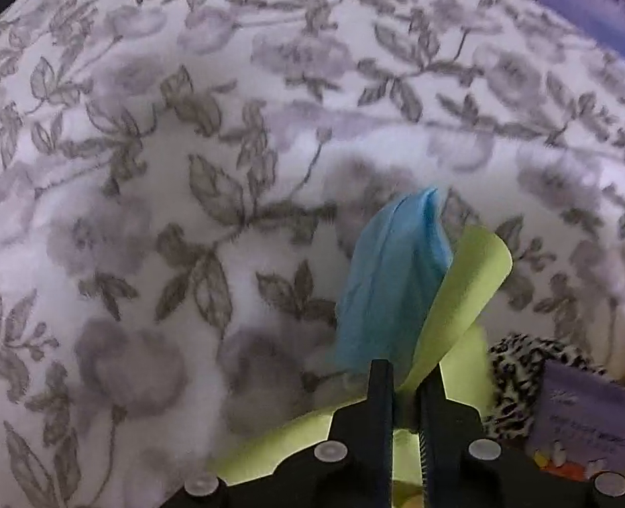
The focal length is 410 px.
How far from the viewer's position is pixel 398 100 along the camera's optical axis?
26.6 cm

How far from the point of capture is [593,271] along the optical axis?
22.6 centimetres

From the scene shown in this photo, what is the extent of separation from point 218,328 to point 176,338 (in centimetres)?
2.3

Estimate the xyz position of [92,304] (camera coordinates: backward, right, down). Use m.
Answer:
(-0.204, -0.124, 0.026)

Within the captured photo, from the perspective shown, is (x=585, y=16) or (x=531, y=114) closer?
(x=531, y=114)

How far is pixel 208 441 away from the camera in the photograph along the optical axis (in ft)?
0.600

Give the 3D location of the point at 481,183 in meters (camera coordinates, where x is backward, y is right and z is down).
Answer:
(-0.244, 0.106, -0.046)

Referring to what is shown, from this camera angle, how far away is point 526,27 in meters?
0.320

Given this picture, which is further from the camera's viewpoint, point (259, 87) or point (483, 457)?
point (259, 87)

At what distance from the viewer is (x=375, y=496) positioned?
0.064 metres

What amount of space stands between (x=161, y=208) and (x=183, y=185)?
0.019m

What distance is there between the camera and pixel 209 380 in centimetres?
19.4

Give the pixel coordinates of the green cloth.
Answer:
(461, 287)

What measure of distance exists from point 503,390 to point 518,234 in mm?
106

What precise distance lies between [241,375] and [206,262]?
0.062 meters

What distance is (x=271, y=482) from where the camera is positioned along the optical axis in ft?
0.214

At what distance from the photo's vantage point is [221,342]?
20.1cm

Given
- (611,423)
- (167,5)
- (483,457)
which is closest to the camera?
(483,457)
